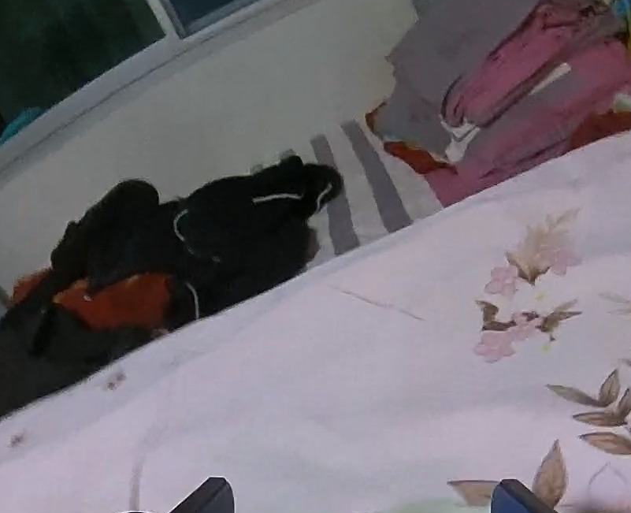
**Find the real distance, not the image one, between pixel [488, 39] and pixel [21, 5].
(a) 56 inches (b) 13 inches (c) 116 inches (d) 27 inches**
(a)

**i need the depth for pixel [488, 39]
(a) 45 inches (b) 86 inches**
(a)

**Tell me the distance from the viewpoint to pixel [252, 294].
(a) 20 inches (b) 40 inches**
(b)

